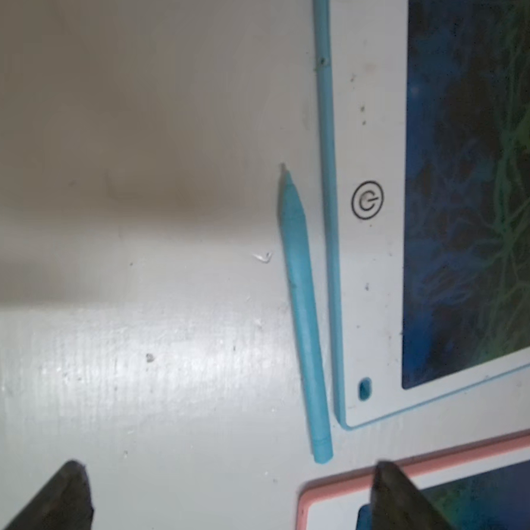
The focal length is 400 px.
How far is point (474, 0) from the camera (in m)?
0.14
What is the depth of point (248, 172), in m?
0.14
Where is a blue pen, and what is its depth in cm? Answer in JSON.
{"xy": [294, 227], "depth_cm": 14.4}
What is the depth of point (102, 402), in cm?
14.4
